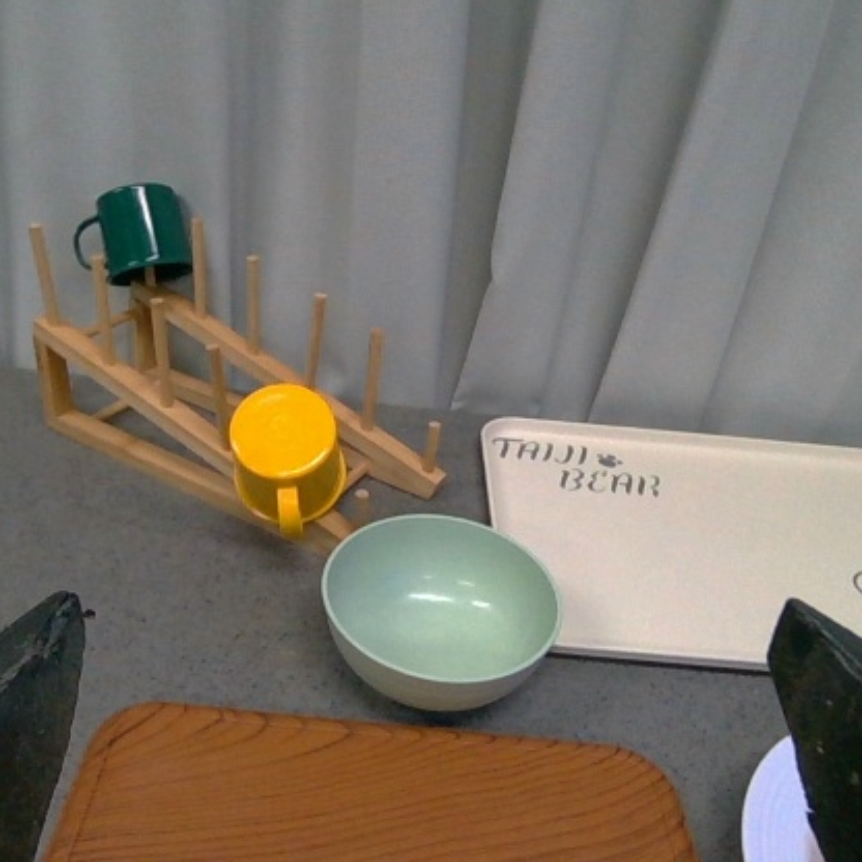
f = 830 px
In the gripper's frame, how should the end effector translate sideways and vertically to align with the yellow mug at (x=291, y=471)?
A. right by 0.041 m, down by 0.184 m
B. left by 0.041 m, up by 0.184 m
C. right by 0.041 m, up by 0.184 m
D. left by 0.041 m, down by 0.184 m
D
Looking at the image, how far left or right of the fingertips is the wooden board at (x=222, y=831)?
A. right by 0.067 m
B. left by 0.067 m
B
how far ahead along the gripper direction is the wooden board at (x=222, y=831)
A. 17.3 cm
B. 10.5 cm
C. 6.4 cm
A
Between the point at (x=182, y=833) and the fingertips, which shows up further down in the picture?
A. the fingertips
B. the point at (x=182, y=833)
B
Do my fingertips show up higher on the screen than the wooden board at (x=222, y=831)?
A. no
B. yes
B
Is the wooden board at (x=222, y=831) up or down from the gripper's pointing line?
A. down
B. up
A
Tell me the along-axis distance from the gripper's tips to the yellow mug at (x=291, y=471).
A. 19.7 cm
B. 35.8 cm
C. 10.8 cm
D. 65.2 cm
B
